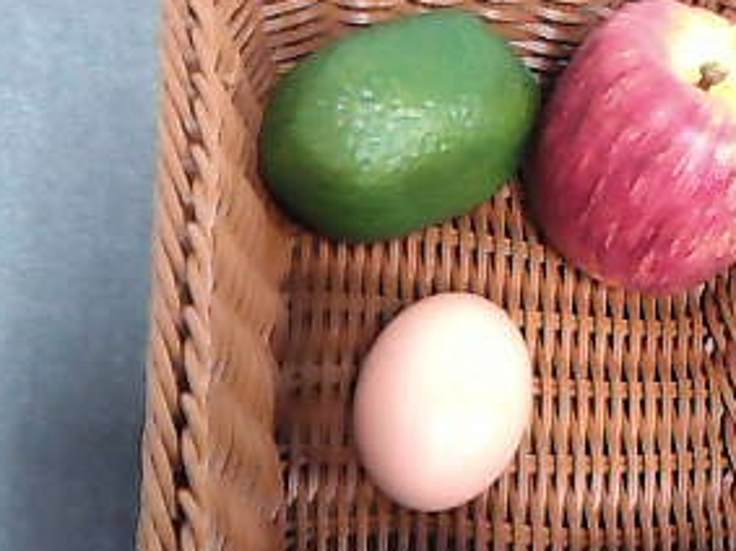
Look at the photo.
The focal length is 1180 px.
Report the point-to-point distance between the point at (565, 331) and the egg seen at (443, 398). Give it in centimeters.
The estimated distance from the egg seen at (443, 398) to the point at (565, 331) is 7.3 centimetres.

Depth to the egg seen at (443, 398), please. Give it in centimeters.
The egg seen at (443, 398) is at a depth of 28.2 centimetres.

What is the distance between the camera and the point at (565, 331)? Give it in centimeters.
The distance between the lens and the point at (565, 331) is 34.2 centimetres.

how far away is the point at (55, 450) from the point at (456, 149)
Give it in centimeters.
The 3D distance between the point at (456, 149) and the point at (55, 450) comes to 13.0 centimetres.

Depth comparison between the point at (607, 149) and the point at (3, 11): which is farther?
Of the point at (607, 149) and the point at (3, 11), the one with the larger depth is the point at (3, 11).

